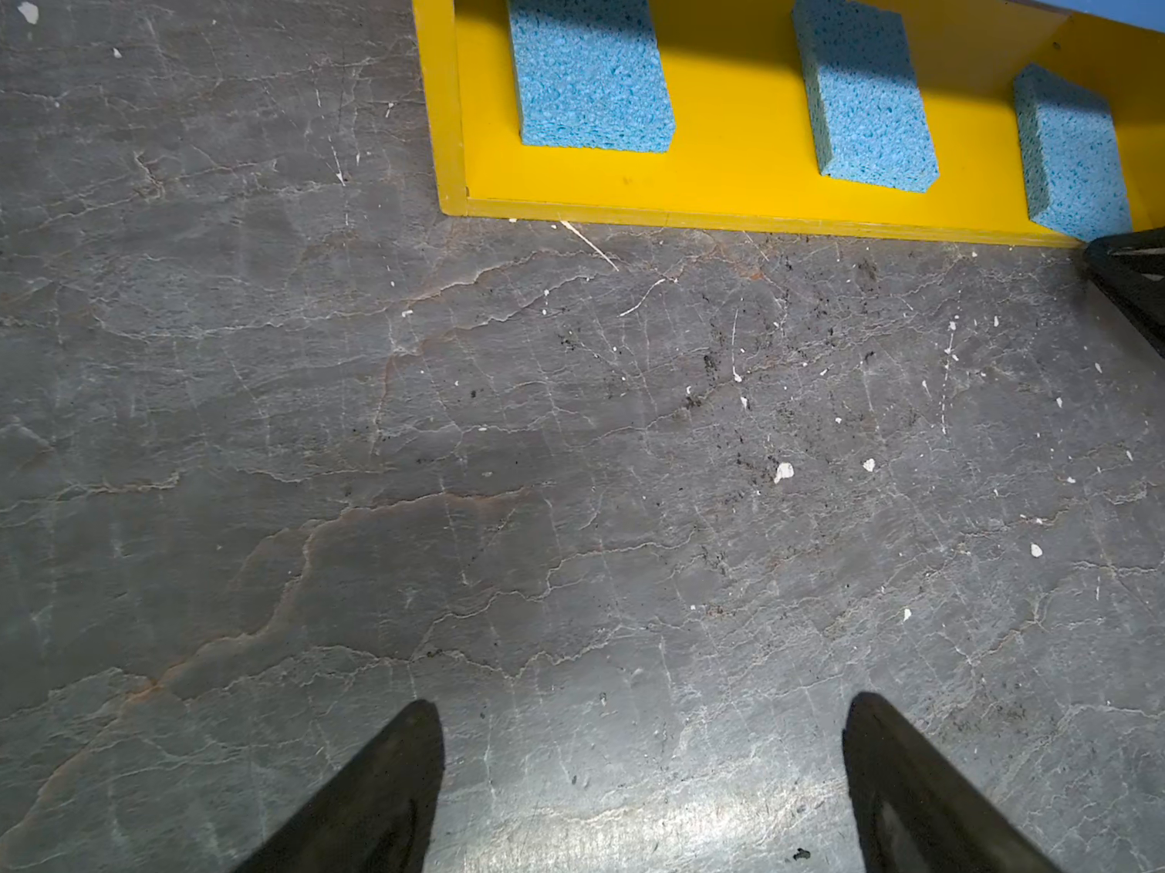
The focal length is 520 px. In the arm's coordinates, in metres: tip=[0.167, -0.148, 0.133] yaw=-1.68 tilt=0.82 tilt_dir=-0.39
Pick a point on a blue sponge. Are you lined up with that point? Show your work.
Blue sponge: pixel (588, 65)
Spot straight below the gripper: (560, 675)
Offset right in the picture ≈ -0.003 m
Offset up in the picture ≈ 0.263 m
Picture right, in the arm's axes = (cos(yaw), sin(yaw)) = (cos(-1.68), sin(-1.68)) = (-0.109, -0.994)
Picture up, in the arm's axes = (-sin(yaw), cos(yaw)) = (0.994, -0.109)
Move = offset right × picture right + offset up × picture up = -0.003 × (-0.109, -0.994) + 0.263 × (0.994, -0.109) = (0.262, -0.026) m
Target = tip + move = (0.167, -0.148) + (0.262, -0.026) = (0.429, -0.174) m
Distance to move = √(0.262² + (-0.026)²) = 0.263 m
Lined up (within 0.02 m)? 0.263 ≥ 0.02, so no
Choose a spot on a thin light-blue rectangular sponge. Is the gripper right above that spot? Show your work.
Thin light-blue rectangular sponge: pixel (871, 133)
Spot straight below the gripper: (560, 675)
Offset right in the picture ≈ 0.163 m
Offset up in the picture ≈ 0.272 m
Picture right, in the arm's axes = (cos(yaw), sin(yaw)) = (cos(-1.68), sin(-1.68)) = (-0.109, -0.994)
Picture up, in the arm's axes = (-sin(yaw), cos(yaw)) = (0.994, -0.109)
Move = offset right × picture right + offset up × picture up = 0.163 × (-0.109, -0.994) + 0.272 × (0.994, -0.109) = (0.253, -0.192) m
Target = tip + move = (0.167, -0.148) + (0.253, -0.192) = (0.420, -0.340) m
Distance to move = √(0.253² + (-0.192)²) = 0.318 m
Lined up (within 0.02 m)? 0.318 ≥ 0.02, so no
